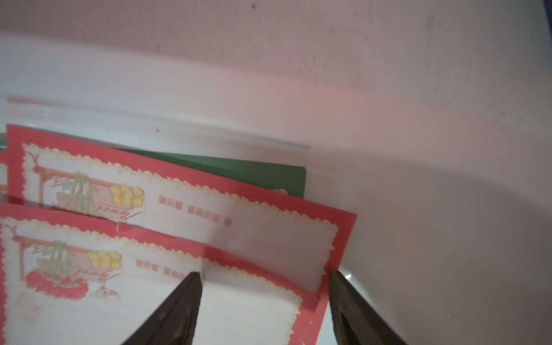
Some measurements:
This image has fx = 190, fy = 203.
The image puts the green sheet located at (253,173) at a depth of 4 inches.
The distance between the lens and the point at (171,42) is 4 inches.
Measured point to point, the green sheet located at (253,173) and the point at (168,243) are 2 inches apart.
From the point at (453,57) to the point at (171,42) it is 5 inches.
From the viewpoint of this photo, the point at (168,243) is 4 inches away.
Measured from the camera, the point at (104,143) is 4 inches away.
